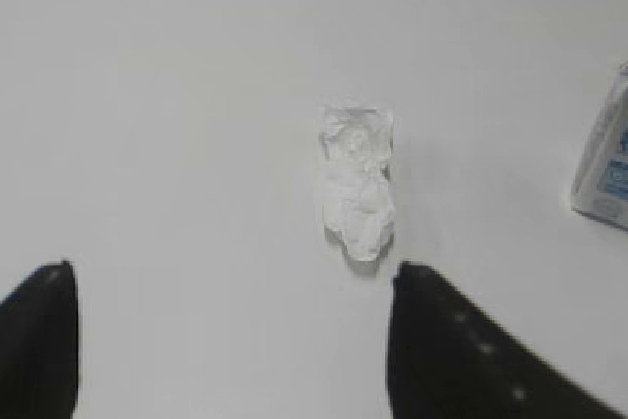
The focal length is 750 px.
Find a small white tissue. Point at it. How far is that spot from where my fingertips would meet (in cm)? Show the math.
Where the fingertips would meet: at (233, 325), depth ≈ 12.0 cm
Small white tissue: at (356, 135), depth ≈ 44.3 cm
Ahead = object depth − fingertip depth = 44.3 − 12.0 = 32.3 cm
Right of the fingertips ≈ 7.9 cm
Down from the fingertips ≈ -2.5 cm
Distance = √(ahead² + right² + down²) = √(32.3² + 7.9² + (-2.5)²) = 33.3 cm
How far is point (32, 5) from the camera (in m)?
0.560
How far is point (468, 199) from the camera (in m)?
0.432
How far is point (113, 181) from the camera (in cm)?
44.4
